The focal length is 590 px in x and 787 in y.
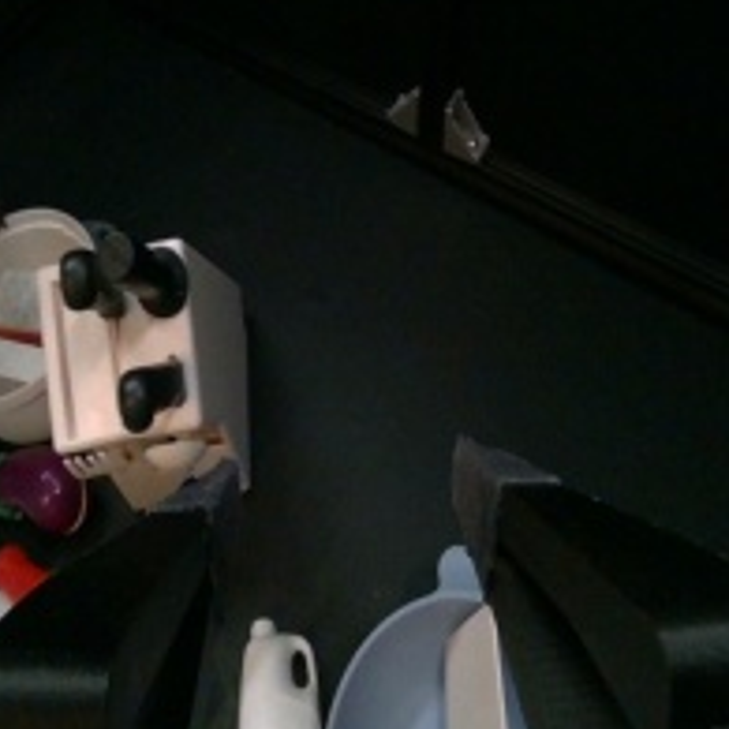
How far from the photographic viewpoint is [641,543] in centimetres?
9.3

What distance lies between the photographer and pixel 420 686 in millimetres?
301

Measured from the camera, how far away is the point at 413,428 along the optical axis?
38.1cm

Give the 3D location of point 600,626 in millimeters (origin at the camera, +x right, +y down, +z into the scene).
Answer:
(34, 28, 86)

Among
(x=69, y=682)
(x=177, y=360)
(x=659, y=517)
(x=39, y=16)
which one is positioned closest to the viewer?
(x=69, y=682)

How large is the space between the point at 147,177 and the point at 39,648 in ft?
1.57

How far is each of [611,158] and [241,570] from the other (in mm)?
311

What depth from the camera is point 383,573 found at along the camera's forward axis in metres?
0.34

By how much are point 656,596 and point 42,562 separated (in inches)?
14.38

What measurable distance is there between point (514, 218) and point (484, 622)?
24.9 cm

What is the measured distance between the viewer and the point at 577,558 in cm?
9.1

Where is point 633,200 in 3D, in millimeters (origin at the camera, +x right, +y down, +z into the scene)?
(179, -82, 412)

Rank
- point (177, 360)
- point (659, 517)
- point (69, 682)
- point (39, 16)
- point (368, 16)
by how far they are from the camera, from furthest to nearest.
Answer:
point (39, 16) > point (368, 16) > point (659, 517) > point (177, 360) > point (69, 682)

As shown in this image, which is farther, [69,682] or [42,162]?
[42,162]

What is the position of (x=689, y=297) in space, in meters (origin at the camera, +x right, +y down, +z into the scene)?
(0.212, -0.032, 0.402)

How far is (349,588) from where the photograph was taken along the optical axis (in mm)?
338

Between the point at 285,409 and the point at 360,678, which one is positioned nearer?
the point at 360,678

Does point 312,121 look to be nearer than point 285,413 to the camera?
No

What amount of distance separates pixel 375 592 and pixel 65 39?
55.0 cm

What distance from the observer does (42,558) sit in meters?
0.35

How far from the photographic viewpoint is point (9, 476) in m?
0.34

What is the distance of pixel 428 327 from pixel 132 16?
429 millimetres

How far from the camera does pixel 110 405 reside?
26.1 cm
